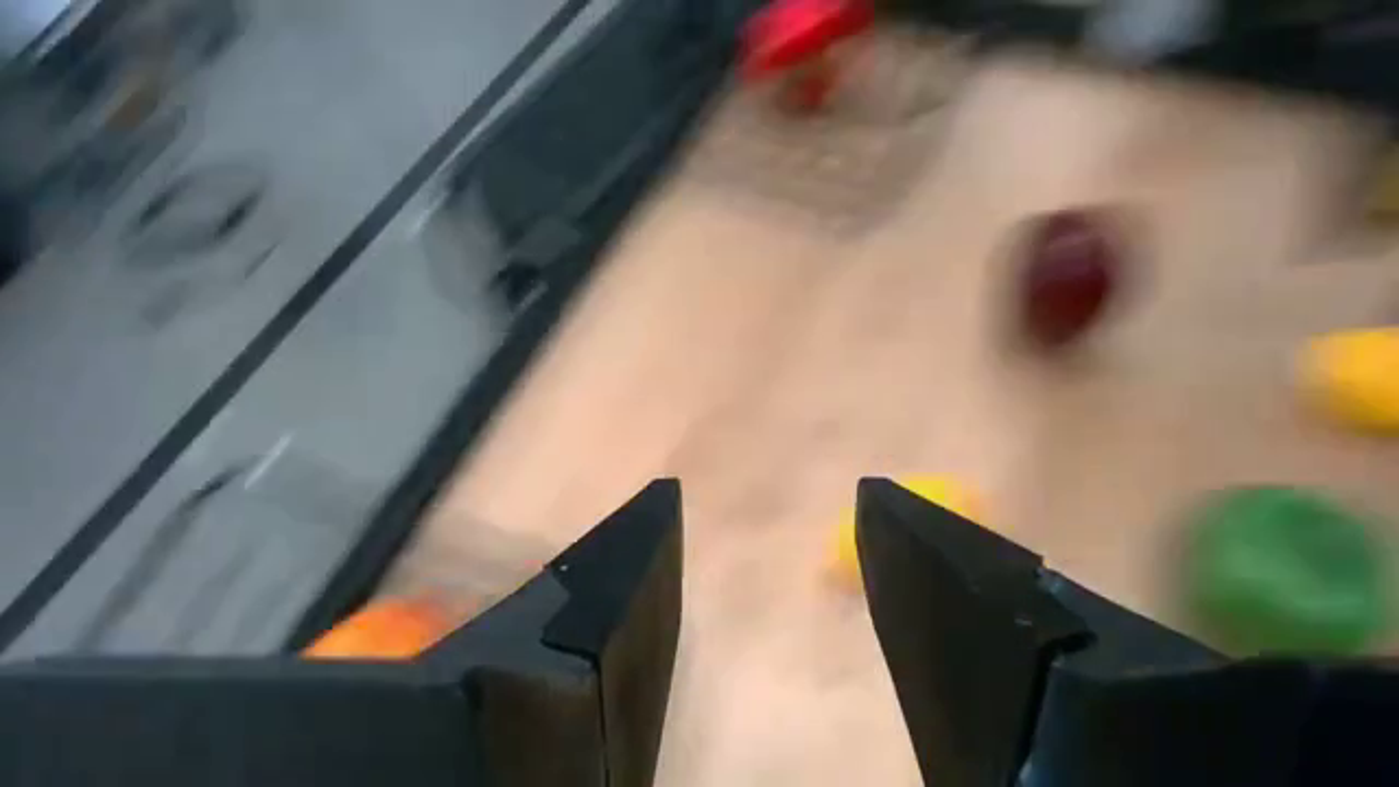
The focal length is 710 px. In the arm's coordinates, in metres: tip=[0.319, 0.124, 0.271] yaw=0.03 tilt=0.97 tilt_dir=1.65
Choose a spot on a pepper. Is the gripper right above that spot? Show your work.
Pepper: pixel (1284, 556)
Going straight down, the gripper lands at: (769, 777)
Offset right in the picture: about 0.219 m
Offset up in the picture: about 0.068 m
Picture right, in the arm's axes = (cos(yaw), sin(yaw)) = (cos(0.03), sin(0.03)) = (1.000, 0.030)
Picture up, in the arm's axes = (-sin(yaw), cos(yaw)) = (-0.030, 1.000)
Move = offset right * picture right + offset up * picture up = 0.219 * (1.000, 0.030) + 0.068 * (-0.030, 1.000) = (0.217, 0.075) m
Target = tip + move = (0.319, 0.124) + (0.217, 0.075) = (0.536, 0.199) m
Length of the move = sqrt(0.217^2 + 0.075^2) = 0.230 m
Lined up (within 0.02 m)? 0.230 >= 0.02, so no
